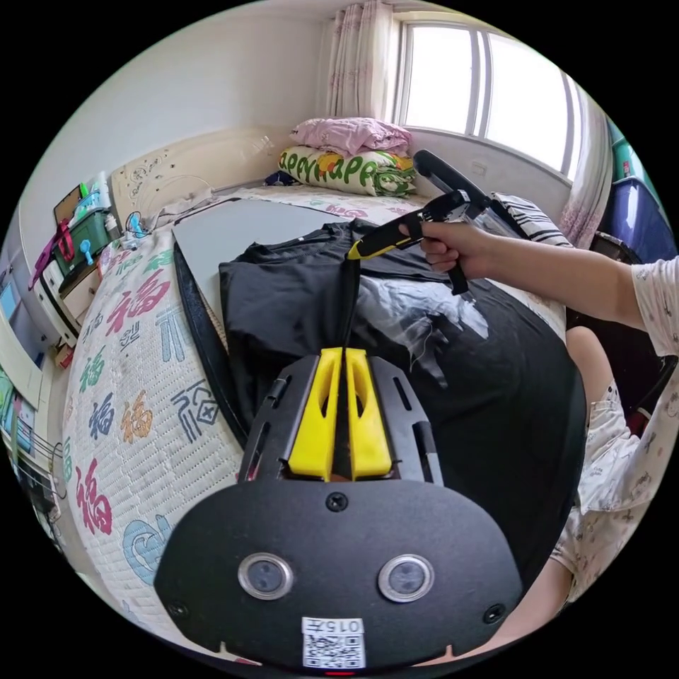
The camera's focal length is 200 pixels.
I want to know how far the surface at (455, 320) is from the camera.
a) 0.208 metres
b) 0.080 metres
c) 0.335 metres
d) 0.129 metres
c
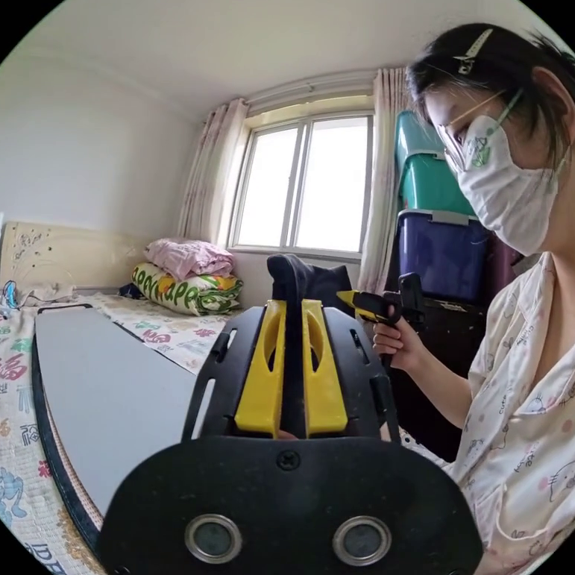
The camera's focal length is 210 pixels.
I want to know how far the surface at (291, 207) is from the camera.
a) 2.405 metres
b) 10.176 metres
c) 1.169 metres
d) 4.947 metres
a
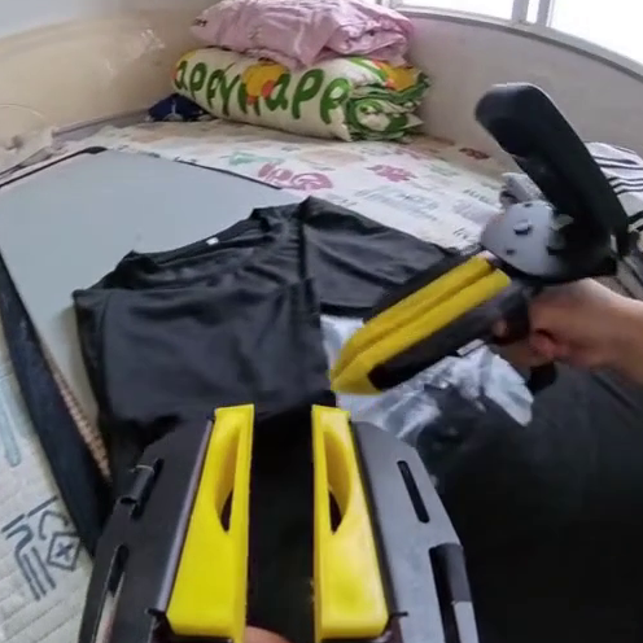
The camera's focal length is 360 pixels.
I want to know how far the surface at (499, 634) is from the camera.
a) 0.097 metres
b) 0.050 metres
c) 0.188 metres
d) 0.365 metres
c
